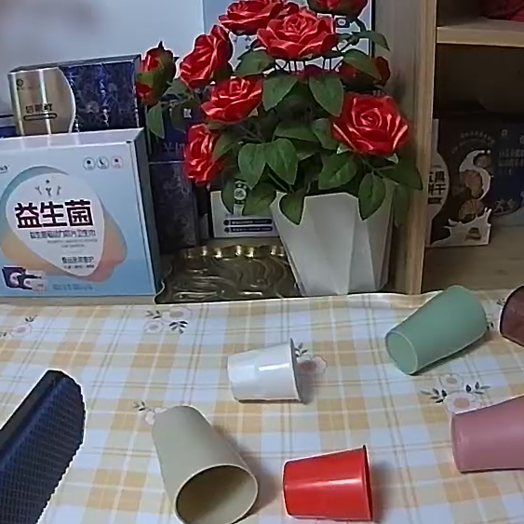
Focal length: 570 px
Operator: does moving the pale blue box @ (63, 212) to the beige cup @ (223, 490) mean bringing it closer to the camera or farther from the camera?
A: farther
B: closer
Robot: B
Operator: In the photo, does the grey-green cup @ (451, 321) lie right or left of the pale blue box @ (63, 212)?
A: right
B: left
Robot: A
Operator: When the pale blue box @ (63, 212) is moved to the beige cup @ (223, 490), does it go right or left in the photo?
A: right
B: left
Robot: A
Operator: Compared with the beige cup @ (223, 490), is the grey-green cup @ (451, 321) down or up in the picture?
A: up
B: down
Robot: A
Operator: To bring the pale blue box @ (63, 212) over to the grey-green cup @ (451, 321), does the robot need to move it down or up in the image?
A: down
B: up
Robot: A
